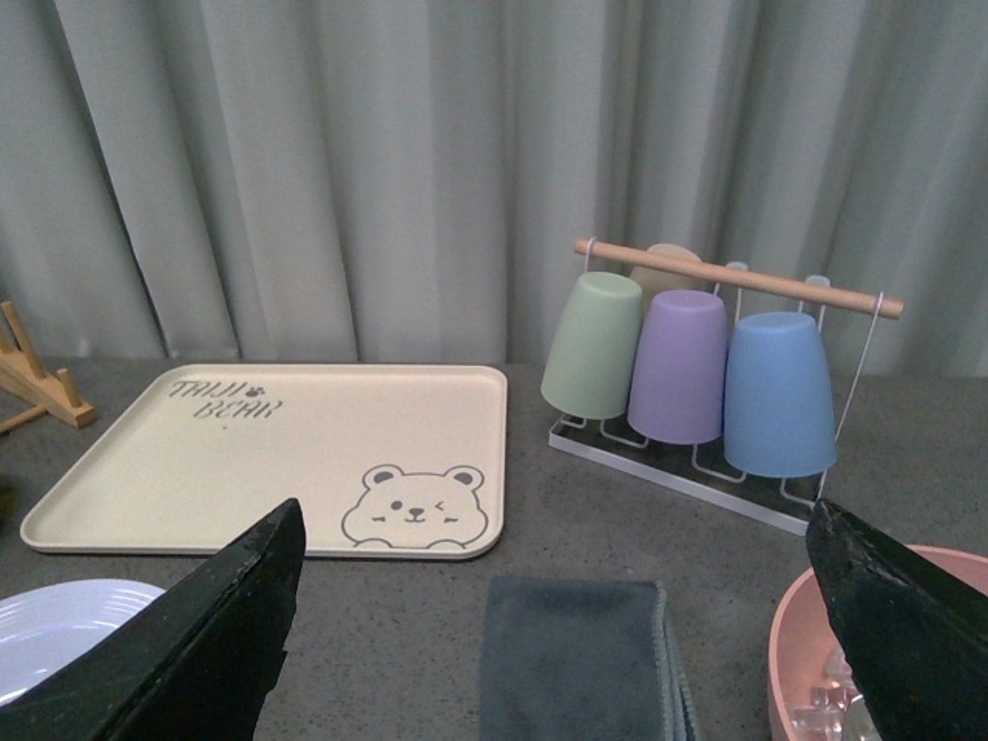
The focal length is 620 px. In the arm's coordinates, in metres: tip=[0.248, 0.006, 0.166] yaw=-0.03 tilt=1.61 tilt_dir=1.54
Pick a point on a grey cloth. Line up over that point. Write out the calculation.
Grey cloth: at (581, 664)
Spot straight below the gripper: below the picture
Gap right in the picture ≈ 0.037 m
Gap up in the picture ≈ 0.167 m
Picture right, in the arm's axes = (cos(yaw), sin(yaw)) = (cos(-0.03), sin(-0.03)) = (1.000, -0.030)
Picture up, in the arm's axes = (-sin(yaw), cos(yaw)) = (0.030, 1.000)
Move = gap right × picture right + gap up × picture up = 0.037 × (1.000, -0.030) + 0.167 × (0.030, 1.000) = (0.042, 0.166) m
New position = tip + move = (0.248, 0.006) + (0.042, 0.166) = (0.290, 0.172) m
Distance to move = √(0.042² + 0.166²) = 0.171 m
Lined up before the move (within 0.02 m)? 0.171 ≥ 0.02, so no
